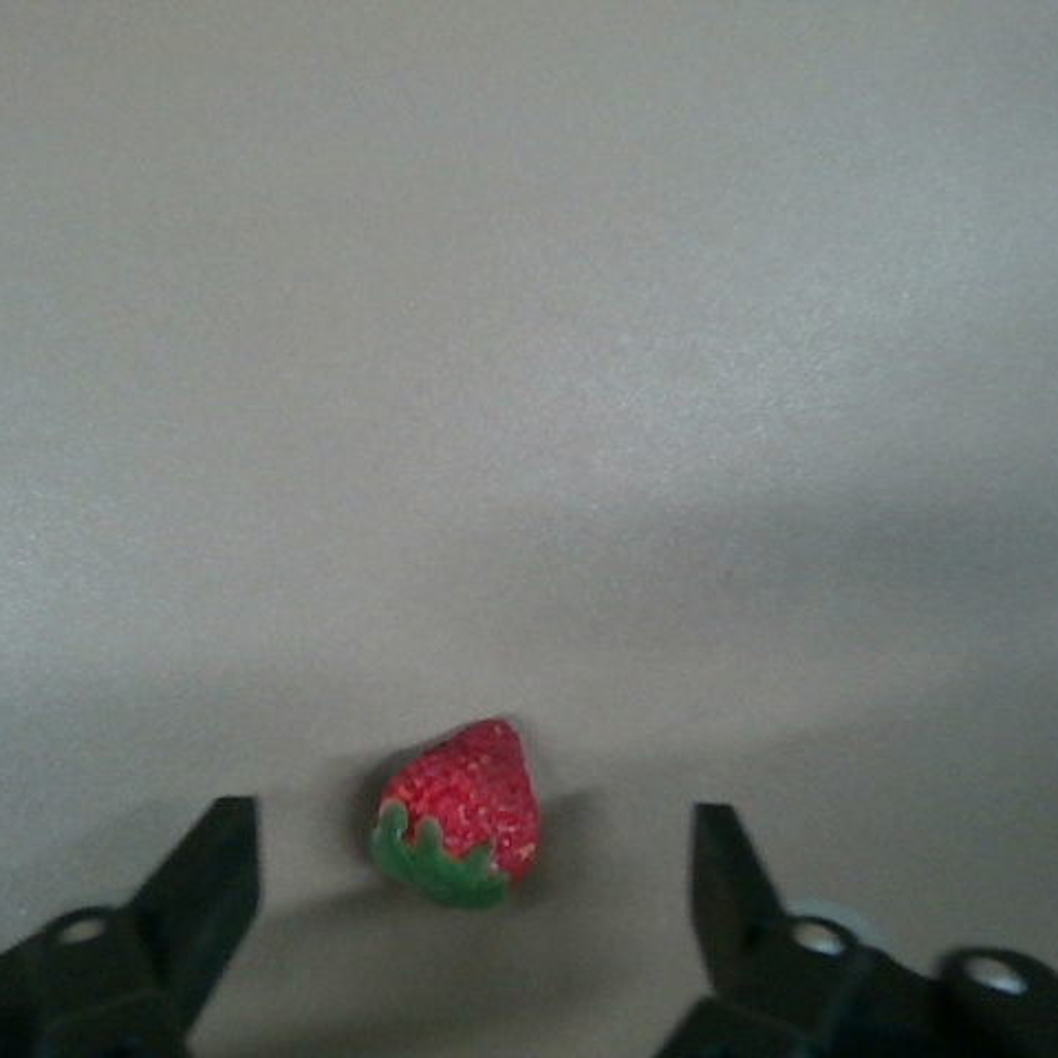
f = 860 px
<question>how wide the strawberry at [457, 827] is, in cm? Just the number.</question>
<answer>3.3</answer>
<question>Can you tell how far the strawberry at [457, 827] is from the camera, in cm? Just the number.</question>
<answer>16.1</answer>
